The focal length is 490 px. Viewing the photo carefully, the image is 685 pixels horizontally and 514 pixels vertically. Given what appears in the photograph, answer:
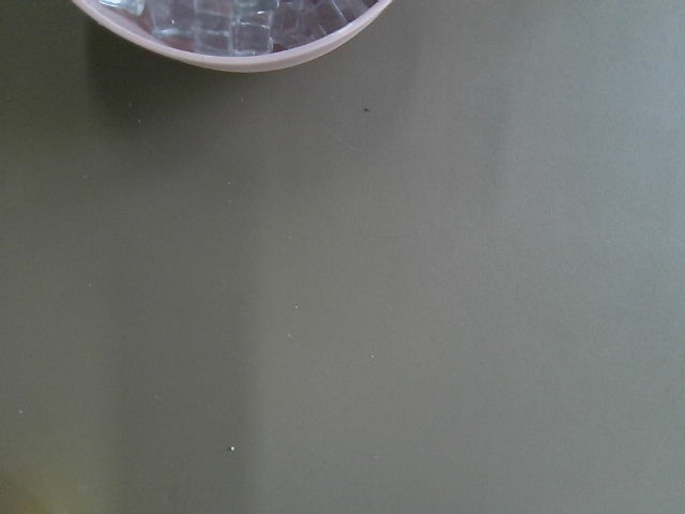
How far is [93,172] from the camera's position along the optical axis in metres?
0.306

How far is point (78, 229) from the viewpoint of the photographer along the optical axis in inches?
12.13

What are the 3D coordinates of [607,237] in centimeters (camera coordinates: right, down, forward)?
(16.8, -1.2, 31.6)

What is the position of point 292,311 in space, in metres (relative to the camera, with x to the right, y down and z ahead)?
(-0.033, 0.035, 0.315)

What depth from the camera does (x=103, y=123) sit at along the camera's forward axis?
0.304 meters

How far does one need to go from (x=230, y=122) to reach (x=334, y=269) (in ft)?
0.366

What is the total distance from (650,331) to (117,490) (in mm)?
361

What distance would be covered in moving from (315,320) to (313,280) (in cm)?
2.6

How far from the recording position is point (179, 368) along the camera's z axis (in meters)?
0.316

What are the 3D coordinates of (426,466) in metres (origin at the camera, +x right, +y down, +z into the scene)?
(0.054, 0.138, 0.324)

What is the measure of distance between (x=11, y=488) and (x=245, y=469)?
15.2 centimetres

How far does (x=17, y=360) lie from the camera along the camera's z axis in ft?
1.026

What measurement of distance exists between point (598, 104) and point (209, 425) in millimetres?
321

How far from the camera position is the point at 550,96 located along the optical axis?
309mm

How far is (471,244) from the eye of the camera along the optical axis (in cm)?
31.5

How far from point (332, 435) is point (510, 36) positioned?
0.276 m

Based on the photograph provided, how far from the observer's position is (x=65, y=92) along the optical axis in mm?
302

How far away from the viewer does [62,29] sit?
11.80 inches
